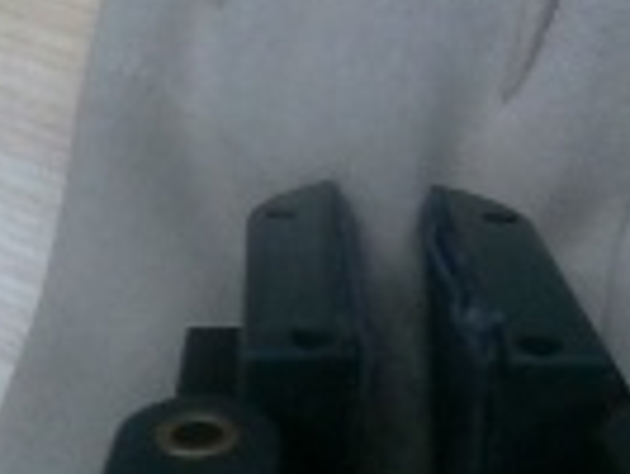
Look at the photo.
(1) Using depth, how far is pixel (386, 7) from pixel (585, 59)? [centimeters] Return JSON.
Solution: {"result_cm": 2.6}
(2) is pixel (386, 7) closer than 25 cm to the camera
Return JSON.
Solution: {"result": true}
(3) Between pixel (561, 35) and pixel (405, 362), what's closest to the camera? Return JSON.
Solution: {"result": "pixel (405, 362)"}
